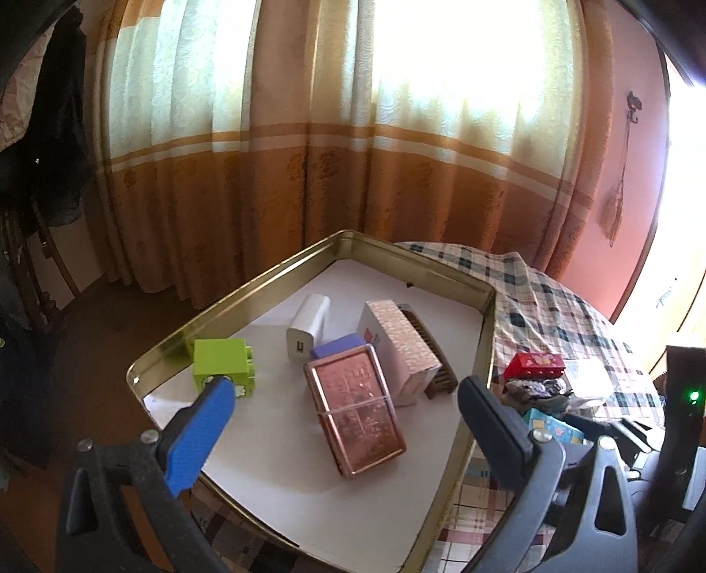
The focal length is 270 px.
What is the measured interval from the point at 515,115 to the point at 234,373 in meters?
0.730

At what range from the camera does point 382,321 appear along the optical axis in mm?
198

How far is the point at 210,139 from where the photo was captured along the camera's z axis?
2.146ft

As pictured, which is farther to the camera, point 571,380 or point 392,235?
point 392,235

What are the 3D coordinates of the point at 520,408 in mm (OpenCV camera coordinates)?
(146, 89, 177)

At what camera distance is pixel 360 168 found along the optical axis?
0.616m

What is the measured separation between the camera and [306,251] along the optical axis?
266 mm

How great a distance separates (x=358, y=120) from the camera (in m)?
0.544

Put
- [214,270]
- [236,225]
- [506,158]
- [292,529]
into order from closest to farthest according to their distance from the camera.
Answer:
[292,529]
[506,158]
[236,225]
[214,270]

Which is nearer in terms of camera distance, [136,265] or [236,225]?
[236,225]

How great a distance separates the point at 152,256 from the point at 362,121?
1040 millimetres

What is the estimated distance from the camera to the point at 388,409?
14.9cm

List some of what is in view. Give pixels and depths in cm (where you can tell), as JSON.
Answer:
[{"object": "green toy block", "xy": [220, 364], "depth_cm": 15.9}, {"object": "purple box", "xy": [335, 346]}, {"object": "gold tin box", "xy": [481, 353]}, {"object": "pink box", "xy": [397, 344], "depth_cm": 18.1}, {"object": "brown comb", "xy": [441, 379], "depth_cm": 19.2}, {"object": "copper tin", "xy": [358, 406], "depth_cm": 14.4}]

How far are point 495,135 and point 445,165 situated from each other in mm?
161

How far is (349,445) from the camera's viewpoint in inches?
5.32

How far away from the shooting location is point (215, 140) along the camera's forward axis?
0.635 m

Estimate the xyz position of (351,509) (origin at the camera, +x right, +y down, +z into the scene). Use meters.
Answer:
(0.004, 0.121, 0.123)

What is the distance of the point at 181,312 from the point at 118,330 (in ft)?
1.174
